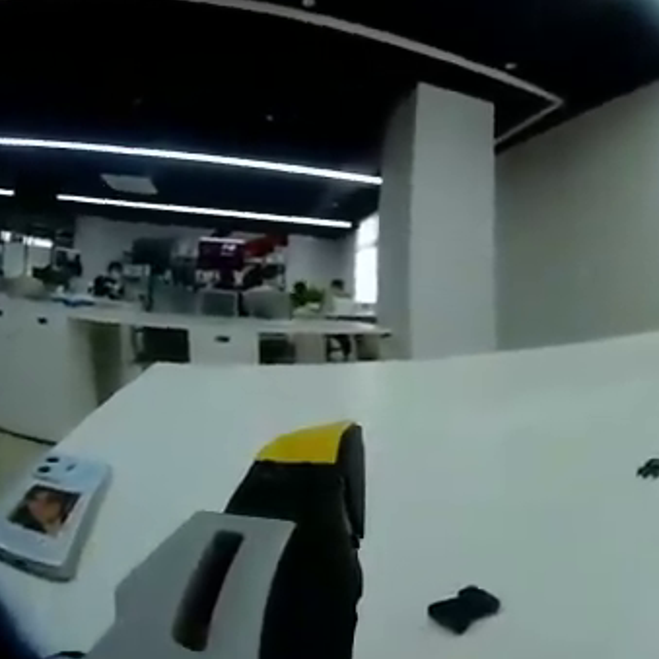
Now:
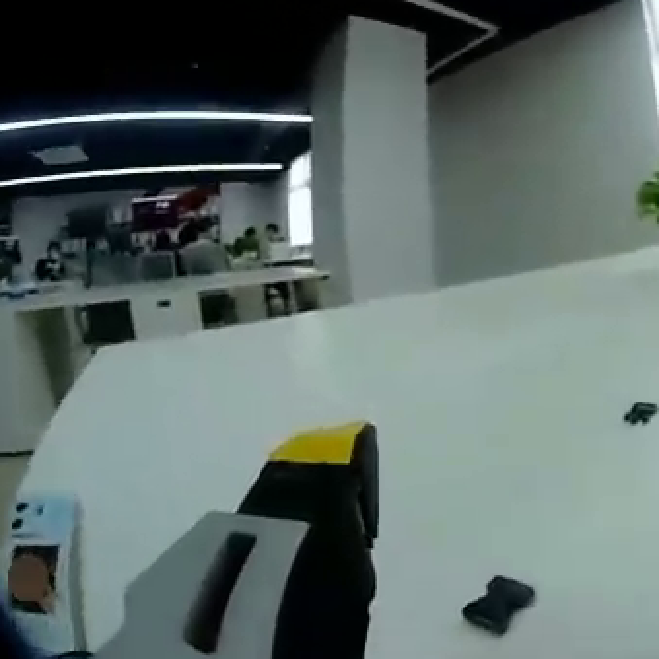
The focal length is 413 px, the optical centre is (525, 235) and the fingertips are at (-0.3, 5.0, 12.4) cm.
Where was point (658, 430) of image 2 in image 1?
out of view
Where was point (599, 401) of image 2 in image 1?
[617, 455]
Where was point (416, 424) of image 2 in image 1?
[438, 460]
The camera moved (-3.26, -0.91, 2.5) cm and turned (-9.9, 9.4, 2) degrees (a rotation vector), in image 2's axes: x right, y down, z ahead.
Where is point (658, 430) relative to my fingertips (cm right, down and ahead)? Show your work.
Match in image 1: out of view, so can't triangulate
Estimated depth ≈ 26.3 cm
Right of the camera ≈ 9.5 cm
Down from the camera ≈ 14.1 cm
From the fingertips = (right, down, depth) − fingertips = (9.5, 14.1, 26.3) − (-0.3, 5.0, 12.4) = (9.8, 9.1, 13.9) cm
Is that point where the fingertips would close? no
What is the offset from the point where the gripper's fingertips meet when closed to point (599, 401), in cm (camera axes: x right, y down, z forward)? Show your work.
Match in image 1: (617, 455)
Lens distortion: too large to triangulate
Estimated depth ≈ 32.7 cm
Right of the camera ≈ 6.3 cm
Down from the camera ≈ 14.1 cm
From the fingertips = (right, down, depth) − fingertips = (6.3, 14.1, 32.7) − (-0.3, 5.0, 12.4) = (6.6, 9.1, 20.3) cm
Is that point where the fingertips would close? no
